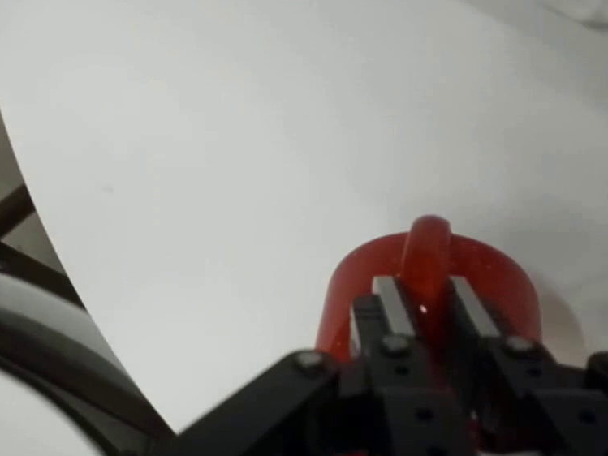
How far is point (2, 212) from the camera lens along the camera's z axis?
3.423 feet

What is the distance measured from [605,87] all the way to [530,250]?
8.4 centimetres

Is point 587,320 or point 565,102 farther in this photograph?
point 587,320

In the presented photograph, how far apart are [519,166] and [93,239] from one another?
0.266m

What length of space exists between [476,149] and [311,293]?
129 millimetres

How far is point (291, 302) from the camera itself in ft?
1.189

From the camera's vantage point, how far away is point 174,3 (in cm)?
29.8

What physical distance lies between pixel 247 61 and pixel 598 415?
244 mm

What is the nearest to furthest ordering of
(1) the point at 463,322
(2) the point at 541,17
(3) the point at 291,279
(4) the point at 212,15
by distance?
(1) the point at 463,322 < (2) the point at 541,17 < (4) the point at 212,15 < (3) the point at 291,279

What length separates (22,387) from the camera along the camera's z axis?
2.568ft

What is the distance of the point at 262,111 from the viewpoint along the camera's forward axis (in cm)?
30.9

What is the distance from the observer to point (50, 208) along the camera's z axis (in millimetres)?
394

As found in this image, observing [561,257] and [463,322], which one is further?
[561,257]

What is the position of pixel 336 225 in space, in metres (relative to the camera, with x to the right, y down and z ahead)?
(0.018, -0.001, 0.326)

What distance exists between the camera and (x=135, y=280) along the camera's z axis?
39.6cm

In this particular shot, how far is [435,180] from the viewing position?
298mm

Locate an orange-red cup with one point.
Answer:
(505, 280)

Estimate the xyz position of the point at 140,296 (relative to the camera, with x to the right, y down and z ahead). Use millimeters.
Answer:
(-110, 46, 402)
